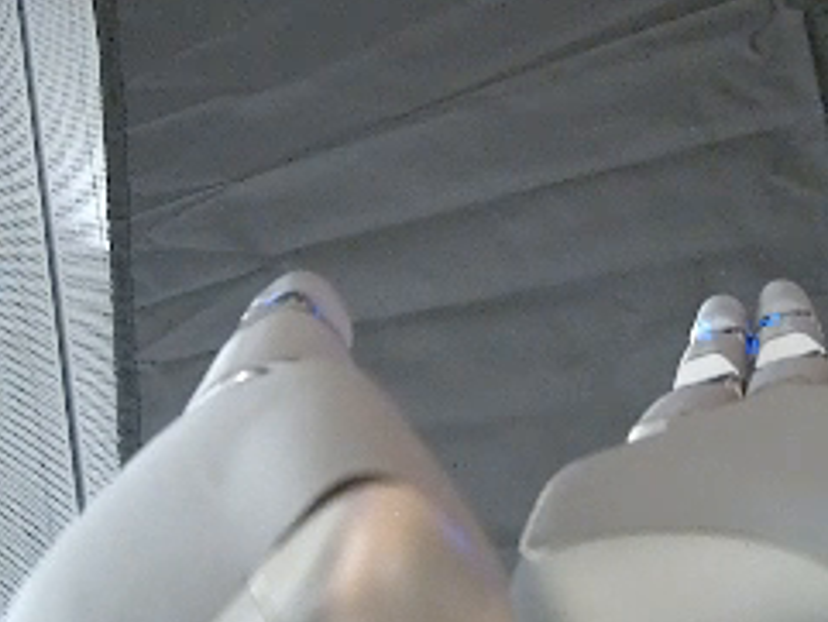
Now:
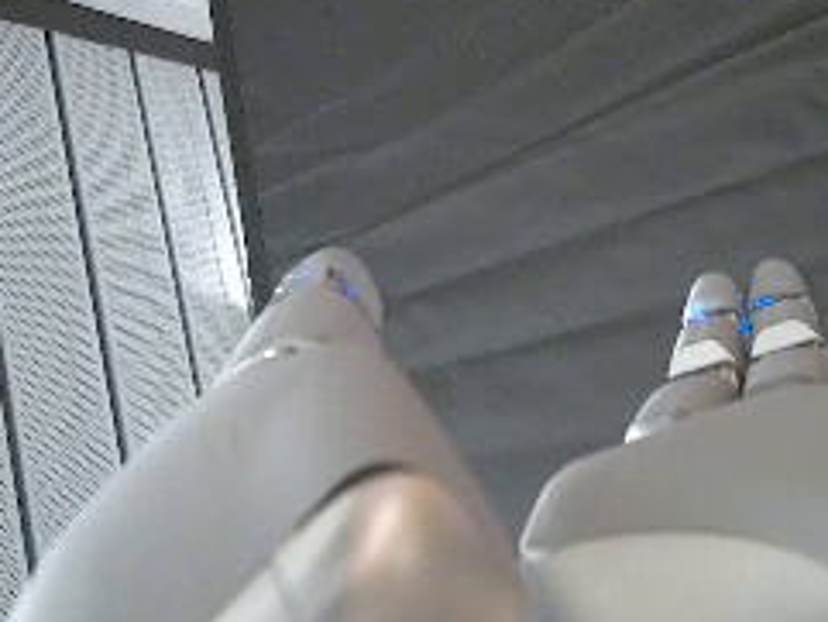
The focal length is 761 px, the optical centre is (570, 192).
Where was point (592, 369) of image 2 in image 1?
[473, 347]
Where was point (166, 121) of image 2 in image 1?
[44, 47]
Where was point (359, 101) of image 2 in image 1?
[247, 38]
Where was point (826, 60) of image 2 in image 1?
[740, 41]
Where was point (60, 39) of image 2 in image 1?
out of view
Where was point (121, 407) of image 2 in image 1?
out of view
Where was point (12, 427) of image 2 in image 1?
out of view
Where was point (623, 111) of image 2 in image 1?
[528, 75]
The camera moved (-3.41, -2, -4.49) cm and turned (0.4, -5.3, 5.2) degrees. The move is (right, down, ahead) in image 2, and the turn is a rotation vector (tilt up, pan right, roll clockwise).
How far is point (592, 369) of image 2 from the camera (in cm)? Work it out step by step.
Same point in image 1: (473, 347)
Lens distortion: small, but non-square pixels can throw off triangulation
Estimated depth ~ 75.5 cm
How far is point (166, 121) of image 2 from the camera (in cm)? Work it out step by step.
Same point in image 1: (44, 47)
Lens distortion: small, but non-square pixels can throw off triangulation
Estimated depth ~ 179.5 cm
